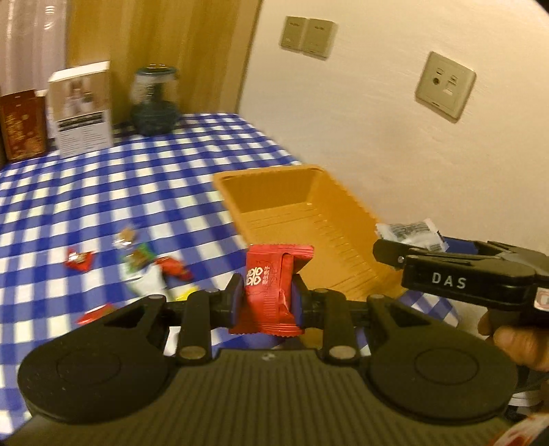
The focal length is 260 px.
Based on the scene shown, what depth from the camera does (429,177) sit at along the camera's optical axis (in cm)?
35.1

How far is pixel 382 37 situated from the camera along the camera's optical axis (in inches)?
13.34

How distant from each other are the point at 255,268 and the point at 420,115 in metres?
0.373

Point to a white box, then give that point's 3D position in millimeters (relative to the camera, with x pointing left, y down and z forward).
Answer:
(82,110), at (384, -222, 397)

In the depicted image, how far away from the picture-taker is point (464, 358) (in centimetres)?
4.5

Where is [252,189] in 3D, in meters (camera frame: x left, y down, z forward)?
(0.024, -0.043, 0.405)

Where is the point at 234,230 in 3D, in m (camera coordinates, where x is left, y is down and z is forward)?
(0.048, 0.021, 0.383)

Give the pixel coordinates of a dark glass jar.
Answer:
[154, 103]

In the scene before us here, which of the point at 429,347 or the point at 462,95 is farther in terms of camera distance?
the point at 462,95

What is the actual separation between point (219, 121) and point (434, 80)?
0.573 meters

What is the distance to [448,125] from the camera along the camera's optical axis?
0.300m

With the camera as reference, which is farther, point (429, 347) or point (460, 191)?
point (460, 191)

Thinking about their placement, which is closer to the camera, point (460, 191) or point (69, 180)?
point (460, 191)

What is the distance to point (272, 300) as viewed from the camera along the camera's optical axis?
0.421 feet

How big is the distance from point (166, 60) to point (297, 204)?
1.688ft

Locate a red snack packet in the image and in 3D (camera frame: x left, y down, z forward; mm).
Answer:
(271, 292), at (-2, 40, 131)

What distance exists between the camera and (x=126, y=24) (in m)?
0.417

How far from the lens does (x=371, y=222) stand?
1.221 feet

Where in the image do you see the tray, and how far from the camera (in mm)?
[302, 209], 457 mm

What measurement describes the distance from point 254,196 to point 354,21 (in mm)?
399

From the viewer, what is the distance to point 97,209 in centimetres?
35.1
